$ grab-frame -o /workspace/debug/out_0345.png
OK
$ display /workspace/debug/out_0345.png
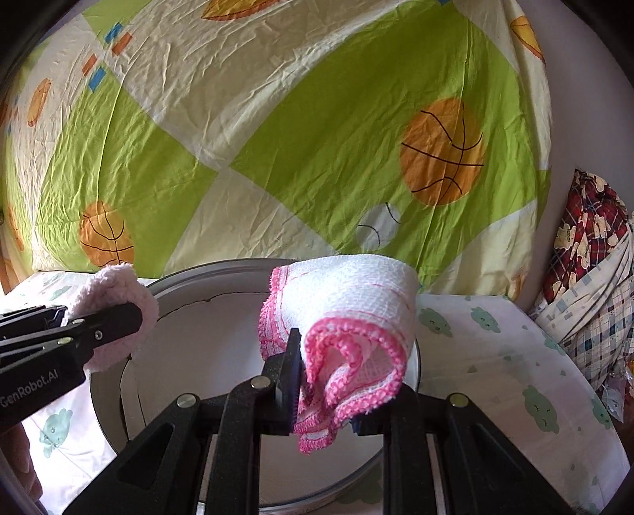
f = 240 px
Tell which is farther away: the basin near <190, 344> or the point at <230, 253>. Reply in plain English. Looking at the basin near <190, 344> and the point at <230, 253>, the one further back is the point at <230, 253>.
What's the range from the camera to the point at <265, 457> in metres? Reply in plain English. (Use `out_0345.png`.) The distance from the camera to the point at <265, 457> is 0.131 meters.
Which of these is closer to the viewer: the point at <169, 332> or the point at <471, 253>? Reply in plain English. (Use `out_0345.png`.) In the depth comparison of the point at <169, 332> and the point at <471, 253>, the closer one is the point at <169, 332>.
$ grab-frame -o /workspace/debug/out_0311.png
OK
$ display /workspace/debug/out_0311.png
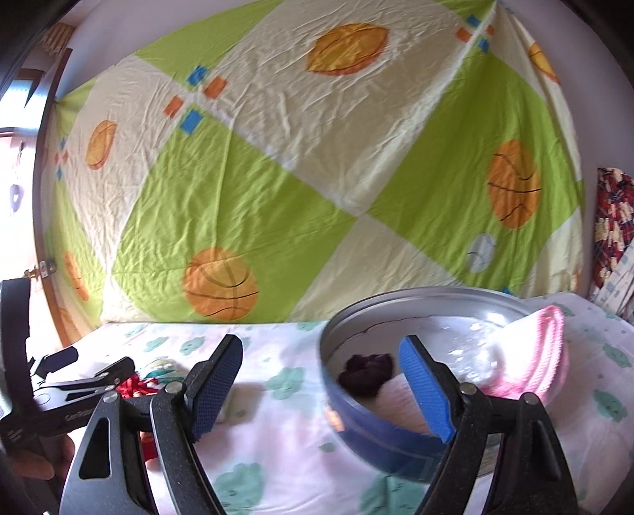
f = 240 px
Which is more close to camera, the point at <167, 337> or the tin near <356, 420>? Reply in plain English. Weighing the point at <167, 337> against the tin near <356, 420> for camera distance, the nearer is the tin near <356, 420>.
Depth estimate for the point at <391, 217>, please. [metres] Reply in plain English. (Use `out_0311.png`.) The point at <391, 217> appears at a camera distance of 0.360 meters.
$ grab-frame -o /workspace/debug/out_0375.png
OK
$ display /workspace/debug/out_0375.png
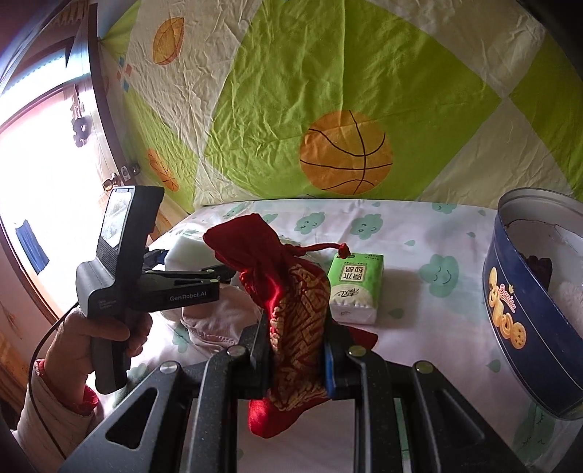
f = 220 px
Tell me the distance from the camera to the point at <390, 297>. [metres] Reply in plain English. Looking through the camera, the point at <390, 297> is about 0.191 meters away.
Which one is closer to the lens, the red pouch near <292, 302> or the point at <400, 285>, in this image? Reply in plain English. Of the red pouch near <292, 302> and the point at <400, 285>, the one in front from the camera's view is the red pouch near <292, 302>.
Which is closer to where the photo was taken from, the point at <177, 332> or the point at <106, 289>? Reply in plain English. From the camera's viewpoint, the closer of the point at <177, 332> and the point at <106, 289> is the point at <106, 289>.
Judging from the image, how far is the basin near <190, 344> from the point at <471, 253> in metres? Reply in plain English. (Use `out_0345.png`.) The basin near <190, 344> and the point at <471, 253> are 0.413 meters apart.
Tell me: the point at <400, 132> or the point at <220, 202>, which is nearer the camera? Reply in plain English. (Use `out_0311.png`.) Out of the point at <400, 132> and the point at <220, 202>, closest to the camera is the point at <400, 132>.
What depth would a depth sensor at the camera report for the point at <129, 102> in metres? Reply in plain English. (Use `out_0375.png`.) Looking through the camera, the point at <129, 102> is about 0.428 meters away.
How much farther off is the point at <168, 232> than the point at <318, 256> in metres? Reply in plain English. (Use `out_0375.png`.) Along the optical axis, the point at <168, 232> is offset behind the point at <318, 256> by 0.247 meters.
